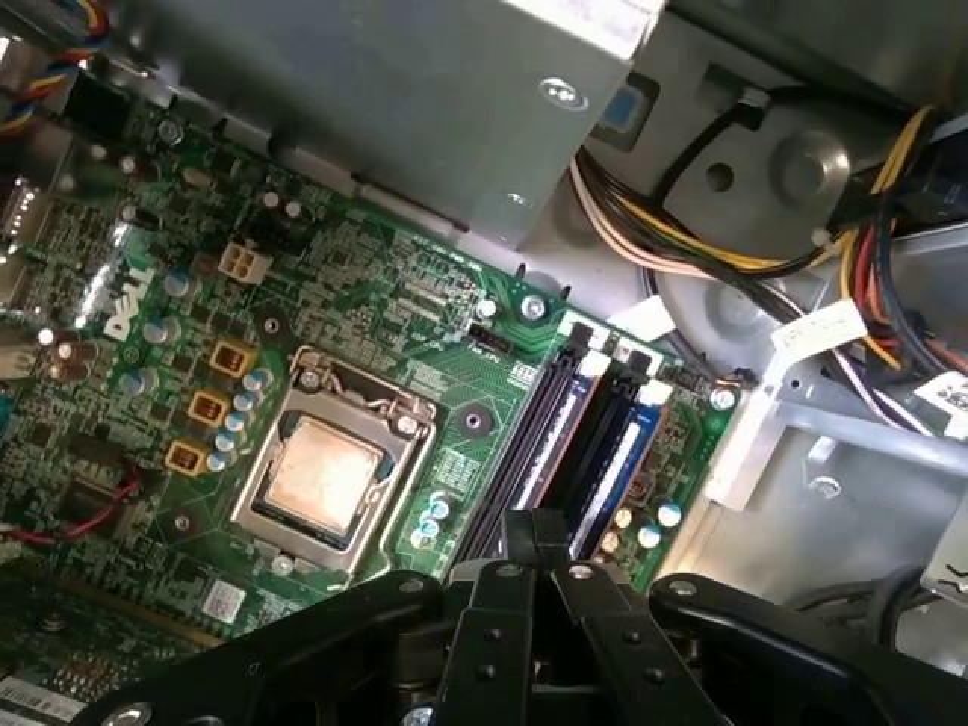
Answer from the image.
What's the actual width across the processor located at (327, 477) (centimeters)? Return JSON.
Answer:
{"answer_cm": 3.1}
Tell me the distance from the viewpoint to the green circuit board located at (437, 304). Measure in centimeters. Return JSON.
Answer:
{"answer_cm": 20.1}
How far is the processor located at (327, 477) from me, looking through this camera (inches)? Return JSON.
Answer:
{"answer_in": 7.9}
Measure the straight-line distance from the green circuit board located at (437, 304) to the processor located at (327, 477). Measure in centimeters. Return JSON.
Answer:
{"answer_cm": 6.8}
